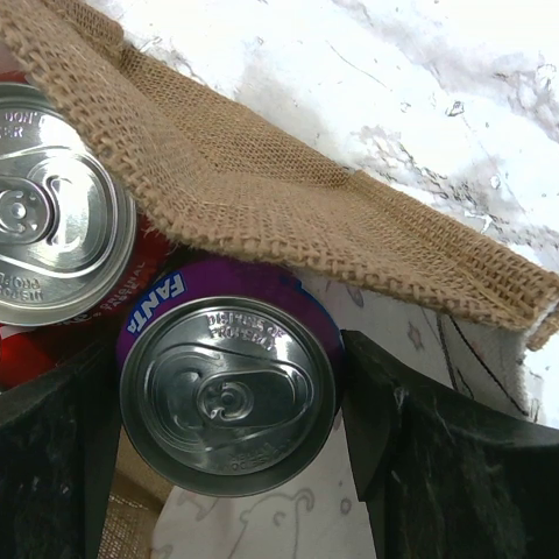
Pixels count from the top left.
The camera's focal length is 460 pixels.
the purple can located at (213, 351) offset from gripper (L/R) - Left: 0.3 cm
